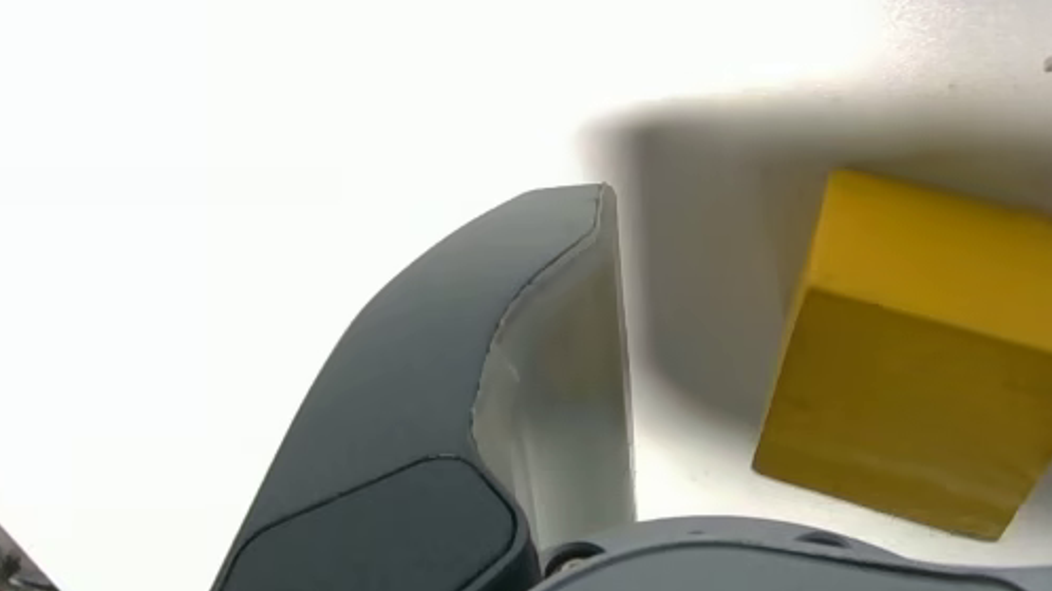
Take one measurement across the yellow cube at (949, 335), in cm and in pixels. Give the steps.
Actual size ≈ 5.3 cm
Edges: (903, 515), (984, 201)
Size in the image = √((984 - 903)² + (515 - 201)²) = 324 px
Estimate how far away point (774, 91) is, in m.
0.139
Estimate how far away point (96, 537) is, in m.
0.335
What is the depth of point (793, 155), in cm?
14.5
